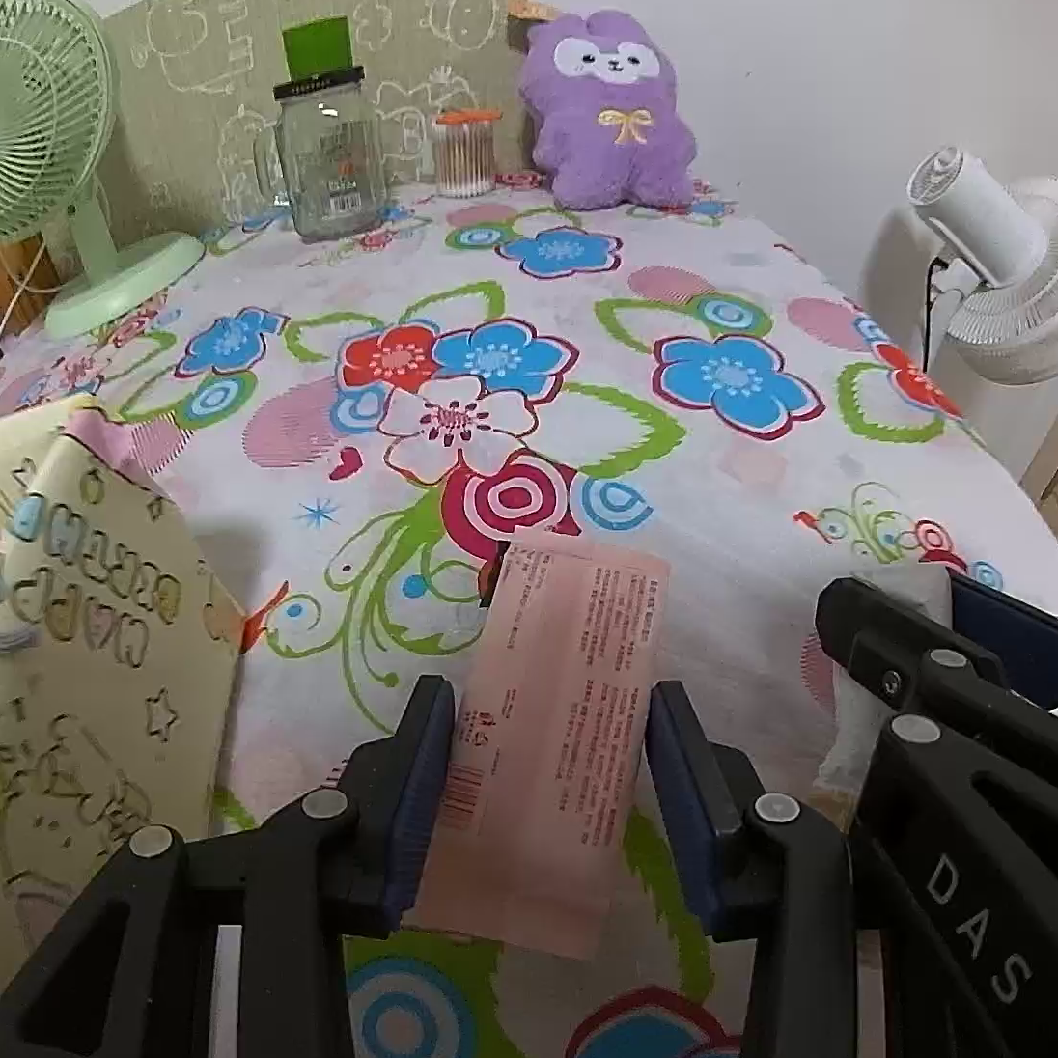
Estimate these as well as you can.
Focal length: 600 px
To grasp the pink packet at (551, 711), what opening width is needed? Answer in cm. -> ~3.8 cm
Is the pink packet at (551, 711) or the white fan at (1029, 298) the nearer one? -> The pink packet
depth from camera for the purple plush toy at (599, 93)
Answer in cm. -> ~37.7 cm
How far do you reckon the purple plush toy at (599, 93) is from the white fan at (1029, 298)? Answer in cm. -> ~48.7 cm
